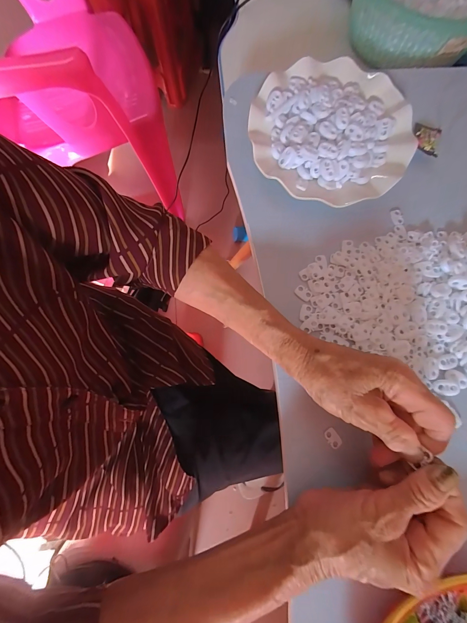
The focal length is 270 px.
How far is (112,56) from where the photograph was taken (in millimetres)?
872

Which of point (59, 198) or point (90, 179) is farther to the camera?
point (90, 179)

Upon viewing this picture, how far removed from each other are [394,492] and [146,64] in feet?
3.96

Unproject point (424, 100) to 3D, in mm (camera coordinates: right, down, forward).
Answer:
(230, -253, 329)

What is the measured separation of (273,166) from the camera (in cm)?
29.7

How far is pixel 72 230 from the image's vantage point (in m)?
0.23

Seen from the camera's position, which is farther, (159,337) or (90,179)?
(159,337)

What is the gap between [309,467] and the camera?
25.6 cm

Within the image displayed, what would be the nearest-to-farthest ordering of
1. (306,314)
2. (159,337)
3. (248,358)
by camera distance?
1. (306,314)
2. (159,337)
3. (248,358)

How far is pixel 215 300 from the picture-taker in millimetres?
263

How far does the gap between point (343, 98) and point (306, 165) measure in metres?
0.09

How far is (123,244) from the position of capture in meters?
0.25

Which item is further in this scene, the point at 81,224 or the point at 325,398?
the point at 81,224

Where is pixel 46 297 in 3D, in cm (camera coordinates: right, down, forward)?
(-15.7, -1.2, 23.0)

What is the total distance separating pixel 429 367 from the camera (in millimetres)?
270

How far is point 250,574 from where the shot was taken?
196mm

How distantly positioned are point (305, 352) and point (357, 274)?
4.96 inches

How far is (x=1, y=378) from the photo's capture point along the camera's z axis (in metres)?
0.18

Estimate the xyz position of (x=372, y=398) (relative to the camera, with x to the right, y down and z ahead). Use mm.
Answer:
(101, 63, 198)

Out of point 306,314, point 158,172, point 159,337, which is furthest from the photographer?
point 158,172

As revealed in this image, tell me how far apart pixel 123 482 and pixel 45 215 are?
0.32 meters

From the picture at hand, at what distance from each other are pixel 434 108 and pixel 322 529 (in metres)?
0.46

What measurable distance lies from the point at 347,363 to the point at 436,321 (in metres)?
0.14
